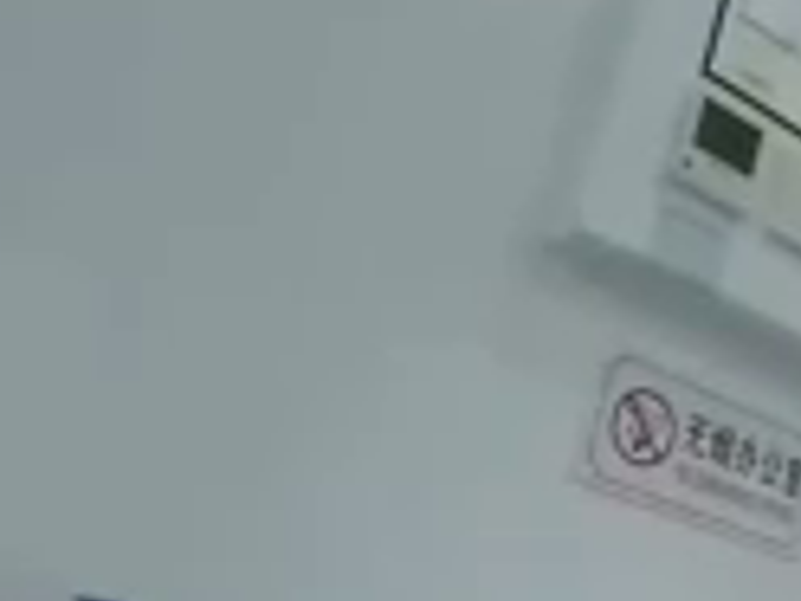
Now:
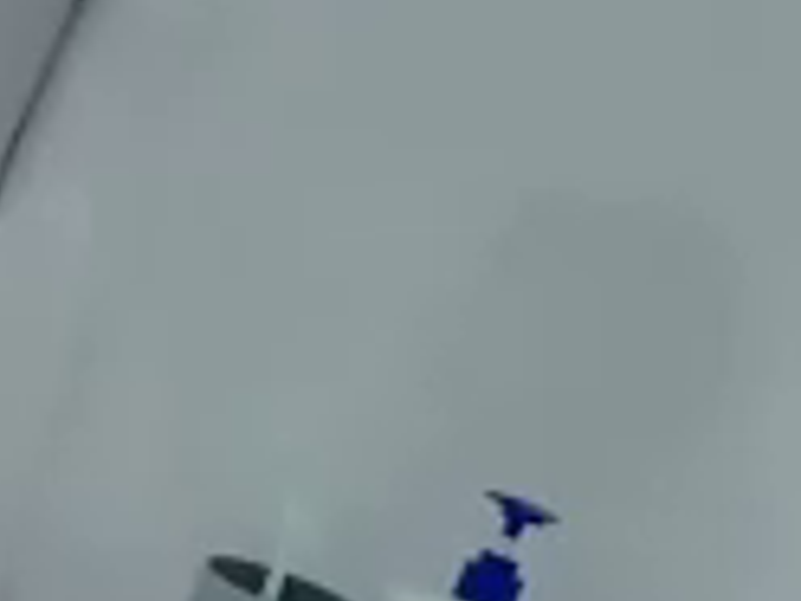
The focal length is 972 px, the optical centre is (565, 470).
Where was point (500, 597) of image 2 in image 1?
out of view
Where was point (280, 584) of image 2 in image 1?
out of view
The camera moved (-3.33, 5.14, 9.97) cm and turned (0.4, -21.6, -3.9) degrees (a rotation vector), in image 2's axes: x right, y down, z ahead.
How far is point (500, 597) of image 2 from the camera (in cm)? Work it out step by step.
In image 1: out of view, so can't triangulate
Depth by eye ~ 47.1 cm
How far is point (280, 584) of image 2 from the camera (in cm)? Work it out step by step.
In image 1: out of view, so can't triangulate
Depth by eye ~ 47.6 cm
